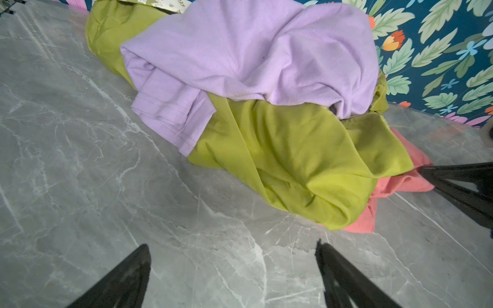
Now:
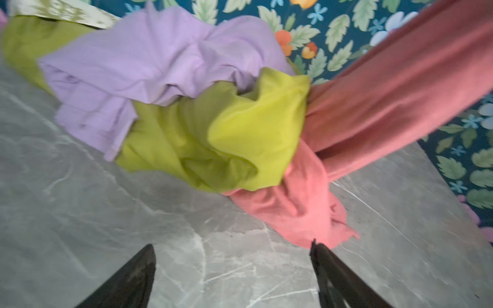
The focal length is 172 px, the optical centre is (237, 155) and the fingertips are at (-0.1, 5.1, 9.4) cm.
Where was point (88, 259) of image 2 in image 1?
[154, 255]
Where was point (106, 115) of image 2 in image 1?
[181, 107]
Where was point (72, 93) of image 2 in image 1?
[148, 80]
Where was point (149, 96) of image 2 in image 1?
[226, 91]
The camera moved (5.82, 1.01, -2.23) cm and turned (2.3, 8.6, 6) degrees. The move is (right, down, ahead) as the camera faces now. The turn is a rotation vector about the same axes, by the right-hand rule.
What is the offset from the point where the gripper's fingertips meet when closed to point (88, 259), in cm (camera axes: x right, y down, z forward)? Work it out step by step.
Match in image 1: (154, 255)
Lens distortion: small
Without the rotation = (154, 255) rotated by (-2.3, -8.6, -6) degrees = (130, 284)
Disparity in x = 130 - 88 = 42 px
Pixels from centre = 130 - 237 = -107 px
Depth = (focal length * move right - pixels from centre * move ahead) / disparity = (172 * 5.82 - (-107) * (-2.23)) / 42 = (1001.04 - 238.61) / 42 = 762.43 / 42 = 18.2 cm
Right of the camera ≈ -15.8 cm
Down from the camera ≈ 10.3 cm
Offset = (right, down, depth) - fingertips = (-15.8, 10.3, 18.2) - (-0.1, 5.1, 9.4) = (-15.7, 5.2, 8.8) cm
Between the fingers? no
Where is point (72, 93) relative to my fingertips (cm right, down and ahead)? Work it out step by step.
Match in image 1: (148, 80)
Lens distortion: small
Without the rotation = (148, 80) rotated by (-2.3, -8.6, -6) degrees = (106, 93)
Disparity in x = 106 - 72 = 34 px
Pixels from centre = 106 - 237 = -131 px
Depth = (focal length * move right - pixels from centre * move ahead) / disparity = (172 * 5.82 - (-131) * (-2.23)) / 34 = (1001.04 - 292.13) / 34 = 708.91 / 34 = 20.9 cm
Right of the camera ≈ -20.1 cm
Down from the camera ≈ -7.2 cm
Offset = (right, down, depth) - fingertips = (-20.1, -7.2, 20.9) - (-0.1, 5.1, 9.4) = (-20.0, -12.3, 11.5) cm
Between the fingers? no
